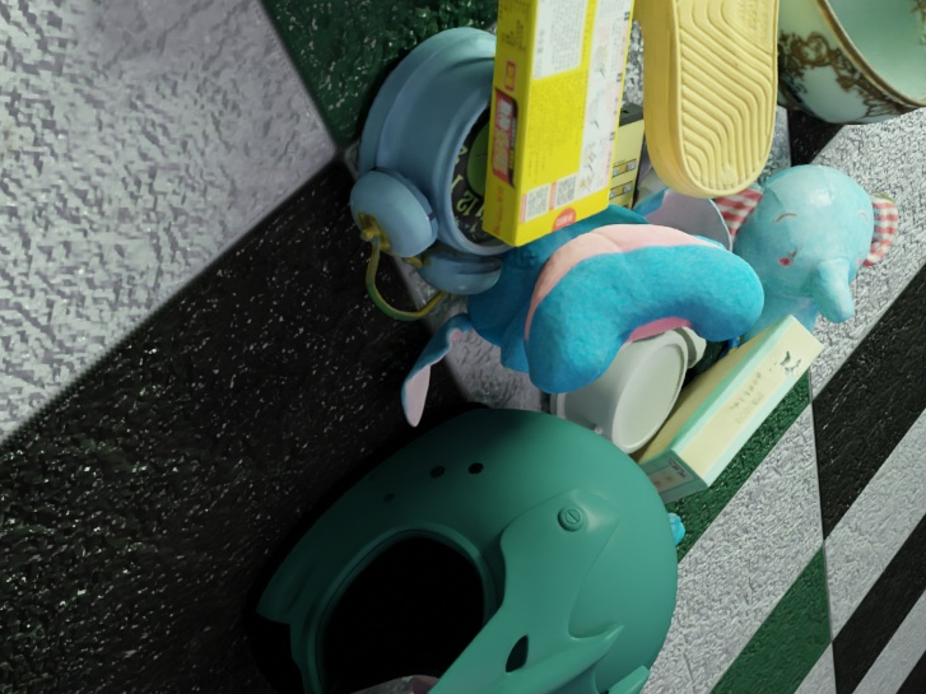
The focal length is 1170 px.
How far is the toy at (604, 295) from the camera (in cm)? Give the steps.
Endpoints: (401, 393), (757, 274)
Actual size ≈ 21.2 cm
Size in pixels = √((757 - 401)² + (393 - 274)²) = 375 px
Distance = focal length × actual size / size in pixels = 1170 × 21.2 / 375 = 66.1 cm
